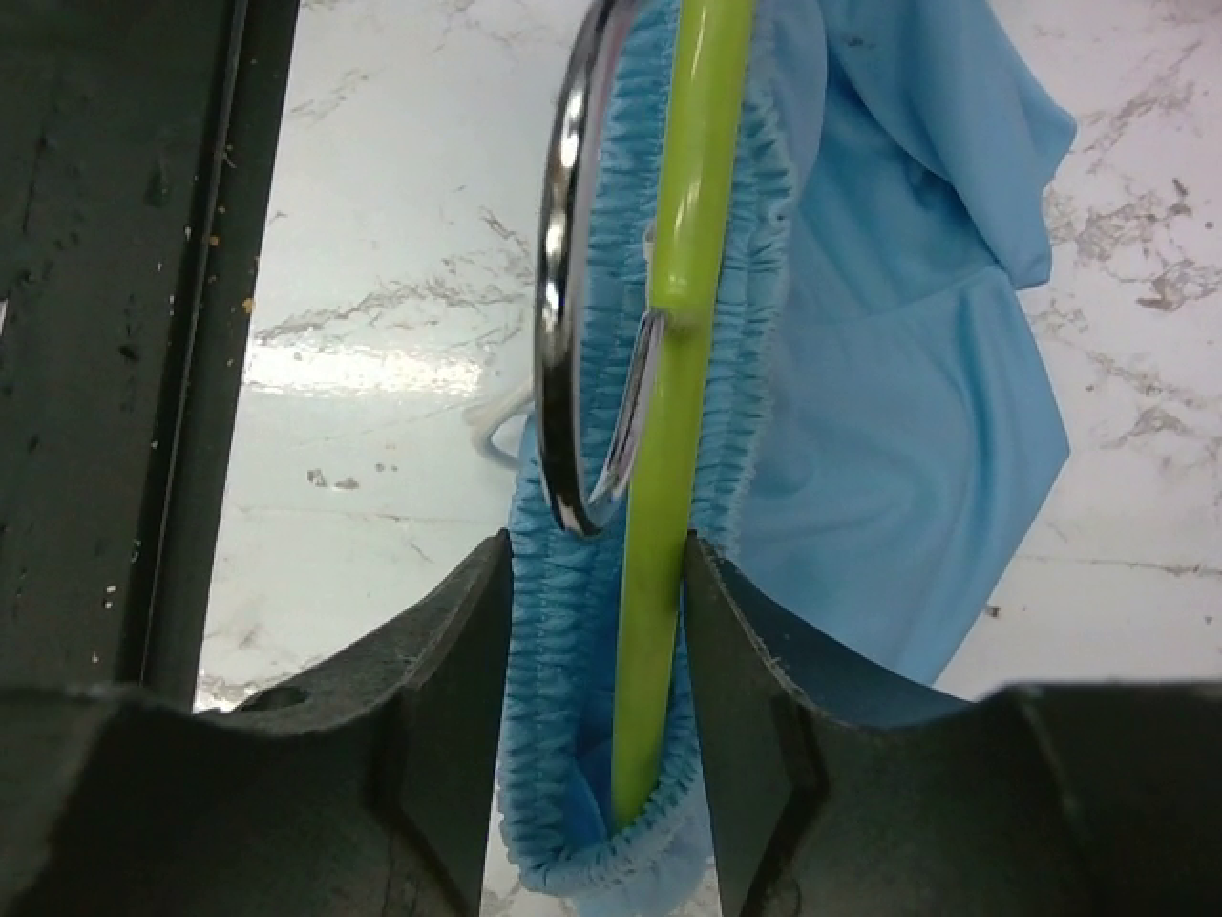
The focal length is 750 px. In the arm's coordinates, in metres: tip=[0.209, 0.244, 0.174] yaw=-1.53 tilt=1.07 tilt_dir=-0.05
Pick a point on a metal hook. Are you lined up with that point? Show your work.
Metal hook: at (566, 253)
Where the gripper would land if lowered vertically: (582, 570)
Error right in the picture ≈ -0.015 m
Error up in the picture ≈ 0.034 m
Picture right, in the arm's axes = (cos(yaw), sin(yaw)) = (cos(-1.53), sin(-1.53)) = (0.041, -0.999)
Picture up, in the arm's axes = (-sin(yaw), cos(yaw)) = (0.999, 0.041)
Move = error right * picture right + error up * picture up = -0.015 * (0.041, -0.999) + 0.034 * (0.999, 0.041) = (0.033, 0.016) m
New position = tip + move = (0.209, 0.244) + (0.033, 0.016) = (0.242, 0.260) m
Length of the move = sqrt(0.033^2 + 0.016^2) = 0.037 m
Lined up (within 0.02 m)? 0.037 >= 0.02, so no
